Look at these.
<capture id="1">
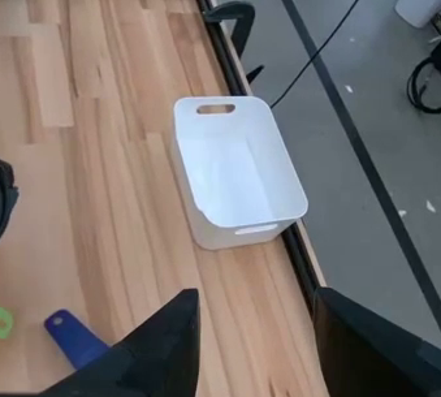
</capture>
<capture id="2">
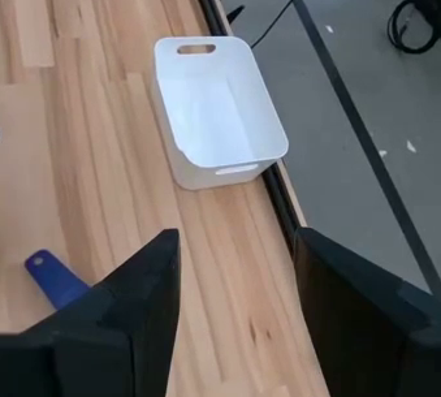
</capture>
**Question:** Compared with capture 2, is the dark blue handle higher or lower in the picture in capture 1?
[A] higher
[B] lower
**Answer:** B

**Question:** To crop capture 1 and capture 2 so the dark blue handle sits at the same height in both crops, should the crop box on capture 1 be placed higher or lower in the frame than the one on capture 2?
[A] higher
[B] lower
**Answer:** B

